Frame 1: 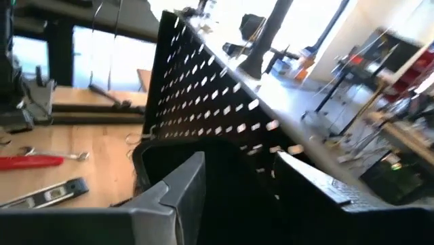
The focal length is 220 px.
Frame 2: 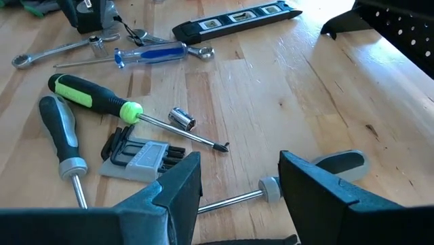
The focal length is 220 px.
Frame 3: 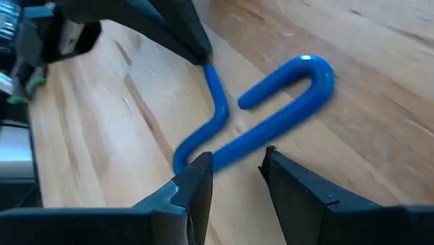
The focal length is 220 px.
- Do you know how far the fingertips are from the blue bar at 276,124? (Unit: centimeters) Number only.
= 2.5
